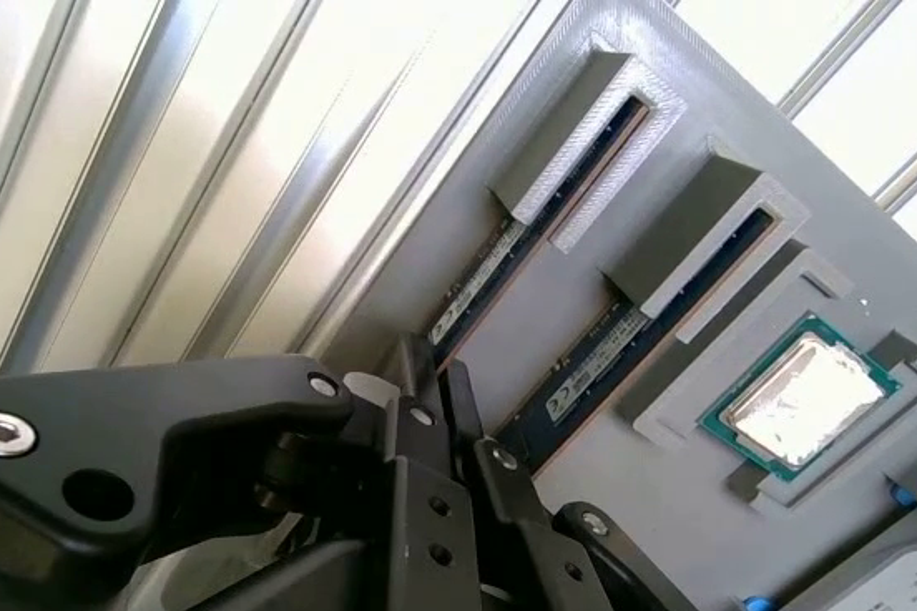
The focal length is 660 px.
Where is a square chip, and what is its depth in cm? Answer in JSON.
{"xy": [804, 394], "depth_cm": 16.7}
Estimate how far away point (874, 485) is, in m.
0.197
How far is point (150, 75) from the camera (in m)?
0.142
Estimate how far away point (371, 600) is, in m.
0.076
